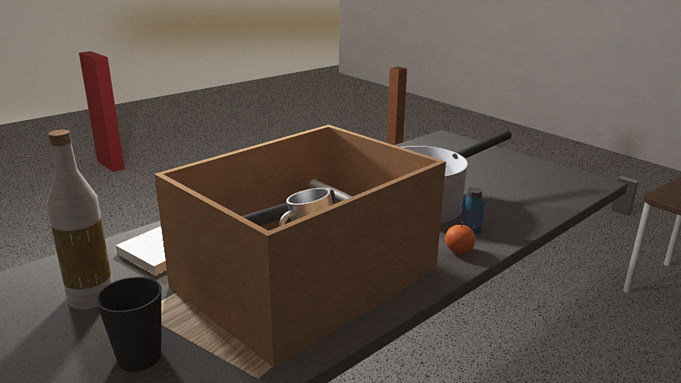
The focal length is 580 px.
The cup seen at (x=134, y=324) has a depth from the camera of 795 mm.
Of point (x=285, y=189) and point (x=377, y=253), nearest the camera position is point (x=377, y=253).
The image puts the bottle seen at (x=76, y=227) at a depth of 916 mm.
Out of point (x=77, y=235) and point (x=354, y=142), the one further from the camera is point (x=354, y=142).
From the lens, point (x=151, y=351) is about 835 mm away.
Measured from the camera, the farther of point (x=329, y=178) and point (x=92, y=207) is point (x=329, y=178).
The bottle seen at (x=76, y=227) and the cup seen at (x=134, y=324) sit about 222 mm from each other.
Point (x=151, y=351) and point (x=354, y=142) sit about 551 mm from each other.
